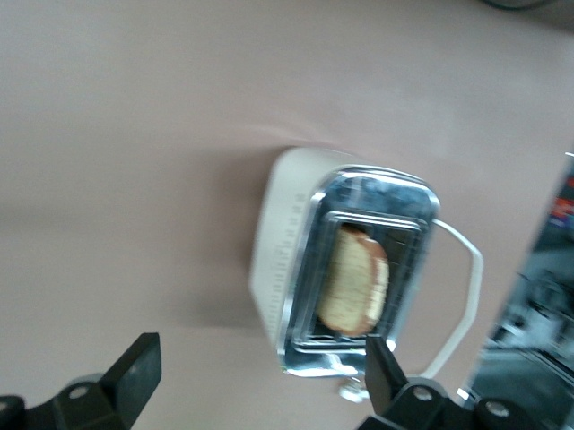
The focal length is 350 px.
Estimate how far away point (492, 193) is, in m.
0.62
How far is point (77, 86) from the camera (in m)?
0.40
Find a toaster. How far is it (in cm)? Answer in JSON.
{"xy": [296, 260], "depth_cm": 35.3}
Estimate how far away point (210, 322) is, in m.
0.54
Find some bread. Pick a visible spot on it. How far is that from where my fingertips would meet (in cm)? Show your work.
Where the fingertips would meet: pixel (266, 342), depth ≈ 16.4 cm
Bread: pixel (356, 283), depth ≈ 34.8 cm
Forward = object depth − fingertip depth = 34.8 − 16.4 = 18.4 cm
Right of the fingertips ≈ 7.8 cm
Down from the fingertips ≈ 0.8 cm
Total distance = √(forward² + right² + down²) = √(18.4² + 7.8² + 0.8²) = 20.0 cm
